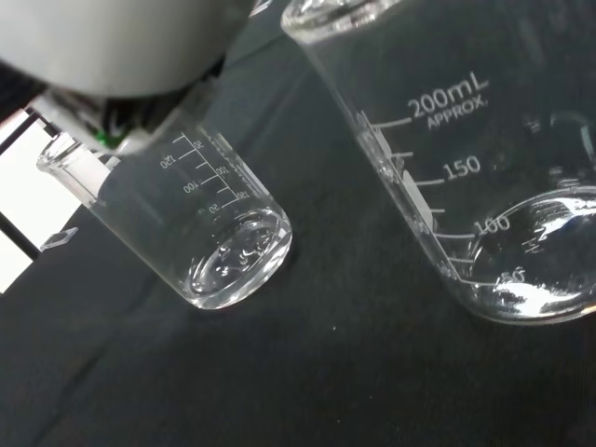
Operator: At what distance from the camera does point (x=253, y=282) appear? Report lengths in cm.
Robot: 25.3 centimeters
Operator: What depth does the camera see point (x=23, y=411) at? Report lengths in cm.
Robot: 30.0 centimeters
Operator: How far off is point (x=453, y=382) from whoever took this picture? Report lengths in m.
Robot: 0.158 meters
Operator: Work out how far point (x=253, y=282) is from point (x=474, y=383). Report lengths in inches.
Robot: 4.7 inches
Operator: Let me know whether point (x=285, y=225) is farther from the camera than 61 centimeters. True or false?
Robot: false
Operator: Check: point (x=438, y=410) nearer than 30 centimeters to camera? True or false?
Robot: true
